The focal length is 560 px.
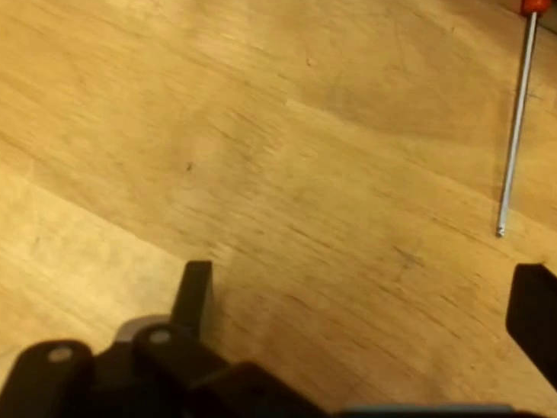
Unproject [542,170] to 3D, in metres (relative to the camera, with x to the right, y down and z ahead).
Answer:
(0.106, -0.015, 0.229)

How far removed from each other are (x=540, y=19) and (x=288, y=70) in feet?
0.35

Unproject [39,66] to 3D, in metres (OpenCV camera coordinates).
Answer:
(-0.094, -0.056, 0.216)

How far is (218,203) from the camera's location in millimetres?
216

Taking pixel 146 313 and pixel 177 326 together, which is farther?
pixel 146 313

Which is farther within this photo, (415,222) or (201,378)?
(415,222)

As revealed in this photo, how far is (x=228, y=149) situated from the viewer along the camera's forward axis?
0.718 ft

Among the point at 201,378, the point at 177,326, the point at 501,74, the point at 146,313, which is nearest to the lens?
the point at 201,378

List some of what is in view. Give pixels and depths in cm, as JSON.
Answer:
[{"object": "orange-handled hex key", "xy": [516, 120], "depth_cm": 22.9}]

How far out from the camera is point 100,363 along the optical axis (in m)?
0.11

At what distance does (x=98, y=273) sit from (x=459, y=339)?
14.0 centimetres

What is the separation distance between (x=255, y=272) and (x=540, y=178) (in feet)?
0.40

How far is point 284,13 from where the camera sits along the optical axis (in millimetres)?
227

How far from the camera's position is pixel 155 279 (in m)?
0.21

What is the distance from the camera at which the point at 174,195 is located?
0.705ft

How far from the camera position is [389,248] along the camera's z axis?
0.22 m

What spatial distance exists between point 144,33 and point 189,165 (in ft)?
0.19

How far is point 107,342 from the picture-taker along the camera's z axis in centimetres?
20.6
